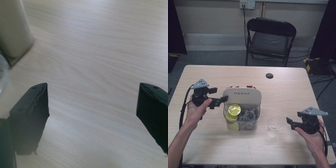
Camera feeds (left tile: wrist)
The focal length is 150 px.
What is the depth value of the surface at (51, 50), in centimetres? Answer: around 25.1 cm
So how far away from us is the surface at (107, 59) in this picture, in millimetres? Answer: around 238 mm
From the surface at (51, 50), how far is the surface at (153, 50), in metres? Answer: around 0.166 m
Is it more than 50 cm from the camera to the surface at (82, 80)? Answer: no
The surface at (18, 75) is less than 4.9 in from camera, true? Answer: no
